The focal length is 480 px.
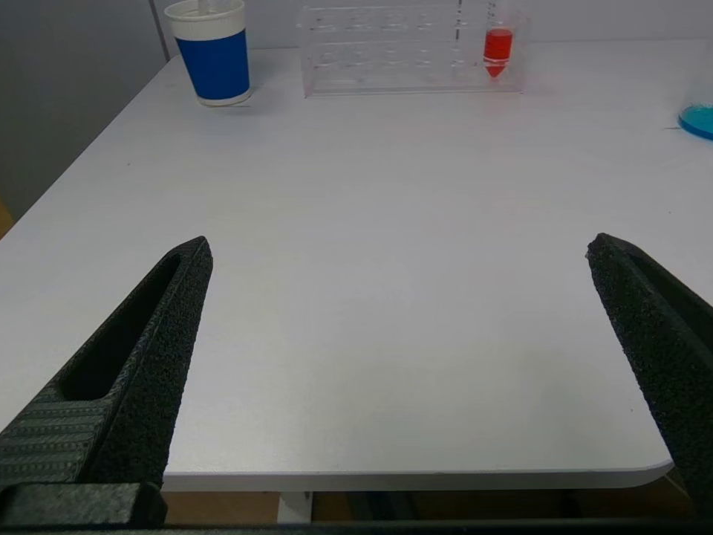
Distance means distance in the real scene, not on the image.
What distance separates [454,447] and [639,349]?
145 mm

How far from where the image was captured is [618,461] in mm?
215

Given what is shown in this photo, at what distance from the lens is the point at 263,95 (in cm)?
55.3

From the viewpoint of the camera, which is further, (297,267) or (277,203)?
(277,203)

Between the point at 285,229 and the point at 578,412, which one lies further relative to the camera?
the point at 285,229

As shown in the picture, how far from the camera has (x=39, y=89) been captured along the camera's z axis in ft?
2.713

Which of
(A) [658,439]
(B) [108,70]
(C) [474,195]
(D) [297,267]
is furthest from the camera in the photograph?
(B) [108,70]

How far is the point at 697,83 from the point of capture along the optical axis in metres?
0.433

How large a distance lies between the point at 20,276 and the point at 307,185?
8.49 inches

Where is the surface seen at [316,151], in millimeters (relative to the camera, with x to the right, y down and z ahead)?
(-36, -107, 443)

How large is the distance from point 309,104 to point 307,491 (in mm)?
413

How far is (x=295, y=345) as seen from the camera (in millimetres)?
275

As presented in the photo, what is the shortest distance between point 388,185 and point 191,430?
0.790ft

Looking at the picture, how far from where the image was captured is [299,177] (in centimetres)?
41.2

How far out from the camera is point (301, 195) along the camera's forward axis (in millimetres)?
390

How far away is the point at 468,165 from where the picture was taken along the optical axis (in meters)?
0.413

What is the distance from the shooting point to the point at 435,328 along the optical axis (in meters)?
0.278

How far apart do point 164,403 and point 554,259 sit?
283 mm

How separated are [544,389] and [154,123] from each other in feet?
1.516

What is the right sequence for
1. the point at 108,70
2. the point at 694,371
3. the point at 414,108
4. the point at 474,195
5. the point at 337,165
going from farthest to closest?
1. the point at 108,70
2. the point at 414,108
3. the point at 337,165
4. the point at 474,195
5. the point at 694,371

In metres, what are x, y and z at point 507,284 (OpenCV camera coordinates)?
(0.096, 0.011, 0.302)

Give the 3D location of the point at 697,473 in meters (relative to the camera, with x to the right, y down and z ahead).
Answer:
(0.057, 0.035, 0.078)

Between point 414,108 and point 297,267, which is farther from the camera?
point 414,108
